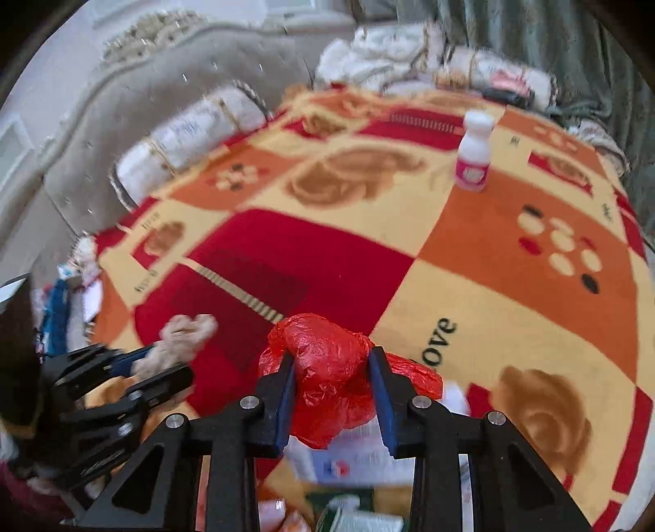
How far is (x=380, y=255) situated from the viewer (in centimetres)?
26.2

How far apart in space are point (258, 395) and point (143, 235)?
23.90 inches

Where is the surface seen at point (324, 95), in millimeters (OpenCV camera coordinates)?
(-17, -724, 733)

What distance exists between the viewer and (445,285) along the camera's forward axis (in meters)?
0.23

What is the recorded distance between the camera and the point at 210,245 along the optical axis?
0.33m

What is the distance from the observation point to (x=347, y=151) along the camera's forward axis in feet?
1.30

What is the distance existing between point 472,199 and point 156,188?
0.84 m

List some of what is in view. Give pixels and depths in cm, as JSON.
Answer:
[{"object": "red bag", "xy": [331, 379], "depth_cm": 9.7}]

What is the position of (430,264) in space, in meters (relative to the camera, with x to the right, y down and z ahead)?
(0.103, -0.028, 0.243)

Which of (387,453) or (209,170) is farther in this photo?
(209,170)

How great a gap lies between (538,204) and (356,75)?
1.26m

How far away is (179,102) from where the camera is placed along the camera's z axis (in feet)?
2.15

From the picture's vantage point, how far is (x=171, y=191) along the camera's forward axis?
0.57m

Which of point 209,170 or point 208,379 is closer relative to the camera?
point 208,379

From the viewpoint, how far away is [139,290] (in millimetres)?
350

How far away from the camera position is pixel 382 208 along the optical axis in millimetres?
300

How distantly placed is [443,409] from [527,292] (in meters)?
0.21

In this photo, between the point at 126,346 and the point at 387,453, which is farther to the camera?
the point at 126,346
